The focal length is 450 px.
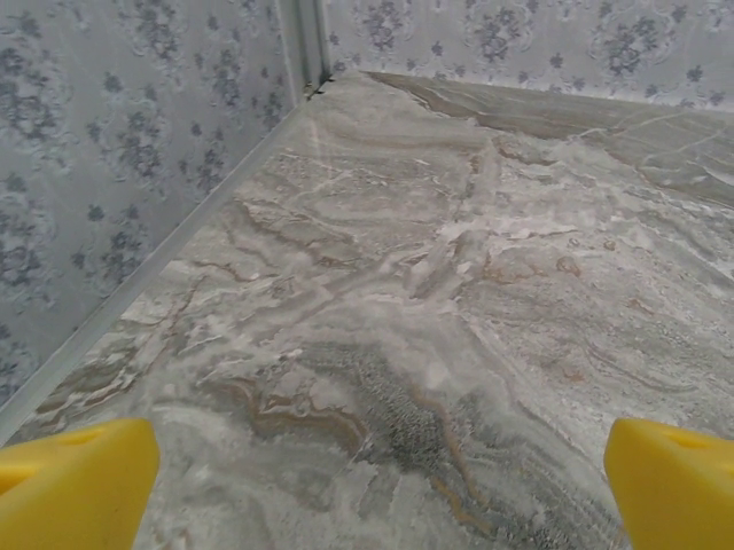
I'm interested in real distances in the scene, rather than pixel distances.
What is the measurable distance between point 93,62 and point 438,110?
0.263m

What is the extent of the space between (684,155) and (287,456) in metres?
0.346

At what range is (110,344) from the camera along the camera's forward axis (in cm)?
23.9

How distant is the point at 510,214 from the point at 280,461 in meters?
0.206

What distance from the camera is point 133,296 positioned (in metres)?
0.288

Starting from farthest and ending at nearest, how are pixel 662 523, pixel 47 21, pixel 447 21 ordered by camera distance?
pixel 447 21 → pixel 47 21 → pixel 662 523

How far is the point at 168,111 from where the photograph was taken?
1.114 feet

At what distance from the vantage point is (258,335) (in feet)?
0.784

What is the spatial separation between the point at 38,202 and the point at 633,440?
0.309m

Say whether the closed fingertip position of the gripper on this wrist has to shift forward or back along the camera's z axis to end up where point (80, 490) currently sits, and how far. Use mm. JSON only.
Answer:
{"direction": "back", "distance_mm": 20}

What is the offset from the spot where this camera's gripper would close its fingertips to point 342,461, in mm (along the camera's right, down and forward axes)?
(-11, 45, 99)

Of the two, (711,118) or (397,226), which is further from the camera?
(711,118)

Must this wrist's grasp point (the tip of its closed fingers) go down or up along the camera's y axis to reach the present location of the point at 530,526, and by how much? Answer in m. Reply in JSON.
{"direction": "down", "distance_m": 0.062}

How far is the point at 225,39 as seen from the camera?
38.3 cm

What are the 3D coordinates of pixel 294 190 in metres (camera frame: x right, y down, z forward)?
(-0.051, -0.061, 0.326)

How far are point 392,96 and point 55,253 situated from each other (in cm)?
30.2

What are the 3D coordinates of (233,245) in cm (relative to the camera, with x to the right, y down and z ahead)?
(-8.4, -1.9, 28.8)

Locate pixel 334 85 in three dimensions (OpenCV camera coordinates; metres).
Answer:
(-0.030, -0.187, 0.442)

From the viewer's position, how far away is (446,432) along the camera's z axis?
0.198 metres

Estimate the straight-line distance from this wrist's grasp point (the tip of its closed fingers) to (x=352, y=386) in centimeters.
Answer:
12.4

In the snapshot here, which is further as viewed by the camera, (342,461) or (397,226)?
(397,226)

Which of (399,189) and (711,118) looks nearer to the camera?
(399,189)

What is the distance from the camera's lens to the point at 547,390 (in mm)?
209

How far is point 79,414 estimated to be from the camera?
21.2cm

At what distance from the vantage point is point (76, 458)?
73mm

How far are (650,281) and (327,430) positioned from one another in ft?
0.642

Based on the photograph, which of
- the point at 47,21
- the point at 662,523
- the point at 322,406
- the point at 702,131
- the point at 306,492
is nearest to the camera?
the point at 662,523
